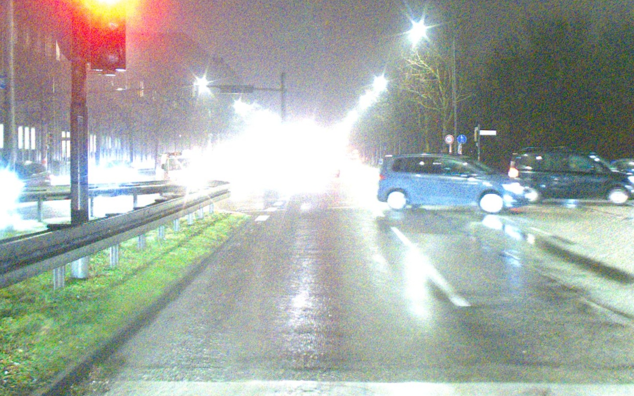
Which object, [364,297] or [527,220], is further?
[527,220]

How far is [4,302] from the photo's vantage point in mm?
6953

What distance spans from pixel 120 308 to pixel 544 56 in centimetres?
6686

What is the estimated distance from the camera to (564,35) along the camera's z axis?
6777 cm

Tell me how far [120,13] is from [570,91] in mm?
58994

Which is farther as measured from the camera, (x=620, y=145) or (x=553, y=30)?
(x=553, y=30)

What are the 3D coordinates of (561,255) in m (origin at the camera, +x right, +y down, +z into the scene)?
(4.04, 0.91, 12.55)

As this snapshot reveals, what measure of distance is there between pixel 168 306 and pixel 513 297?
3.93 metres

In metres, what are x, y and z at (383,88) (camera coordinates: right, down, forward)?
(5.87, -9.15, 66.74)

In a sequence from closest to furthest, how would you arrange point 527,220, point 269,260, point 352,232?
point 269,260 → point 352,232 → point 527,220

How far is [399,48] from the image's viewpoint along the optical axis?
57.6 metres

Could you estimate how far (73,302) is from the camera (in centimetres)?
711

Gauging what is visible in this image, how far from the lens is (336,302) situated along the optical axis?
845 centimetres

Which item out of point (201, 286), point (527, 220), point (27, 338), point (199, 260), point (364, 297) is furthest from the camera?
point (527, 220)

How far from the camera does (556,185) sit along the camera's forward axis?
24579mm

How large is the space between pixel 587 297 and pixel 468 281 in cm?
164

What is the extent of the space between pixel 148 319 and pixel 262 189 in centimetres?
3499

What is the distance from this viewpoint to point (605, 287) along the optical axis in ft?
30.9

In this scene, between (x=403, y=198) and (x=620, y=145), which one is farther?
(x=620, y=145)

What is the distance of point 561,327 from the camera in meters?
7.20

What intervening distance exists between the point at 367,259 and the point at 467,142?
41549 mm

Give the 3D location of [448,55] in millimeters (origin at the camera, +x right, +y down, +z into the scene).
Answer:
(10141, -10508, 58359)

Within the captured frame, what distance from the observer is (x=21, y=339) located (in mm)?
5609
